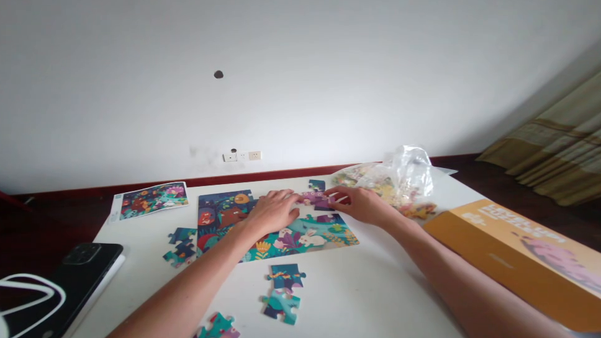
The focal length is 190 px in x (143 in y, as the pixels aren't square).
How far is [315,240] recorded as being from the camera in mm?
373

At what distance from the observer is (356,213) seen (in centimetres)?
38.9

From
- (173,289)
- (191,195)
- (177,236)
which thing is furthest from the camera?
(191,195)

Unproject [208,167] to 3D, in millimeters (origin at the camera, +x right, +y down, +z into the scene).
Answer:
(-660, -15, 1285)

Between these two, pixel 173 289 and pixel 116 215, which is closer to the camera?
pixel 173 289

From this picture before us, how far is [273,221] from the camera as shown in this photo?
341mm

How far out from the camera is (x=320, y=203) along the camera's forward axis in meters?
0.453

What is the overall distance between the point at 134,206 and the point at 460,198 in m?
0.789

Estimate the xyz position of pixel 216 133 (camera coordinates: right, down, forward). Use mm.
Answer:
(-559, -313, 1240)

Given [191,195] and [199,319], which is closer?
[199,319]

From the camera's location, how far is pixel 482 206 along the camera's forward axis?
17.53 inches

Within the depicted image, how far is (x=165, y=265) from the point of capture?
277 mm

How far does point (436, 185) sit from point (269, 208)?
0.425 metres

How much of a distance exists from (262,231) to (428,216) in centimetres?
36.9

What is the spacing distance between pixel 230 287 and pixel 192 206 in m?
0.247

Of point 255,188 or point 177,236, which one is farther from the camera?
point 255,188

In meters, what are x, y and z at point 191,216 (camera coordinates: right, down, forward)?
(-0.245, 0.141, 0.383)

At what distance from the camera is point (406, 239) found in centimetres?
32.7

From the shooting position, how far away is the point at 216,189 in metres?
0.470

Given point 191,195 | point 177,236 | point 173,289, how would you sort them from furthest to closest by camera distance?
point 191,195 > point 177,236 > point 173,289

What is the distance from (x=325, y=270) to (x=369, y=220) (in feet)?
0.456

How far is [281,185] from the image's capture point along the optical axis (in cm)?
52.4

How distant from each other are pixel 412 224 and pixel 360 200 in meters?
0.091
